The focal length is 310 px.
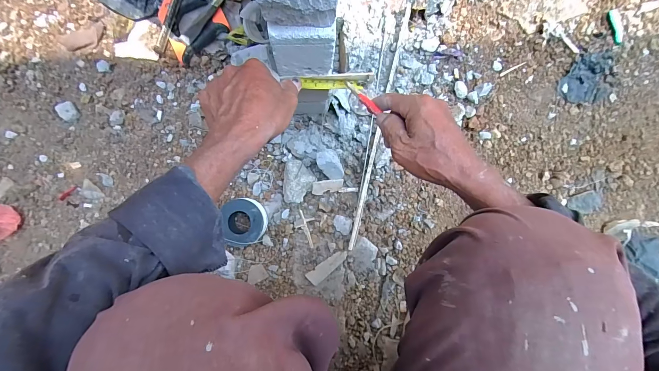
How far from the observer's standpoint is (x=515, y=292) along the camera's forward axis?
181mm

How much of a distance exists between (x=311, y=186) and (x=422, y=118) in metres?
0.29

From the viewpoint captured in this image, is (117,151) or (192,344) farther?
(117,151)

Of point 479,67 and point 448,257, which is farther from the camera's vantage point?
point 479,67

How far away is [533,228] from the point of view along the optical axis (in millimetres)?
202

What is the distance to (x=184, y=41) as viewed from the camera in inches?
21.54

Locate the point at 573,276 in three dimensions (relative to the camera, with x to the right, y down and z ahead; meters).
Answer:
(0.139, 0.052, 0.174)

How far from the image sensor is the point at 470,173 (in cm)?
31.3

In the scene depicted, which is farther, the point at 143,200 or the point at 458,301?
the point at 143,200

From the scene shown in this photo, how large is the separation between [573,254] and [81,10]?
0.81 metres

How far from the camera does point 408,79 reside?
590mm

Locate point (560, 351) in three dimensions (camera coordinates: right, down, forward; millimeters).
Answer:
(130, 93, 172)

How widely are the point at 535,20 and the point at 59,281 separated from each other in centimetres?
74.6

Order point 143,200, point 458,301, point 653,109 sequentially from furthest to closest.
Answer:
point 653,109 > point 143,200 > point 458,301

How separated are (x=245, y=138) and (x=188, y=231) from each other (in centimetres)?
10.2

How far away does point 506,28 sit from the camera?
0.58 m

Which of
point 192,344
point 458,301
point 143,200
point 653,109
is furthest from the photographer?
point 653,109

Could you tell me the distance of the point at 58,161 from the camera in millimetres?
563

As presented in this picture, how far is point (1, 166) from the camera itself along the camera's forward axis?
0.55m

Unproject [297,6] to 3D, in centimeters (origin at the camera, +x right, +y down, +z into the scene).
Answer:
(-2.9, -16.7, 28.4)

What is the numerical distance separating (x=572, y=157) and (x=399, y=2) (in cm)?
43.5

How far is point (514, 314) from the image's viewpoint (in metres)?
0.18

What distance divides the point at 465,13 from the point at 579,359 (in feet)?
1.99
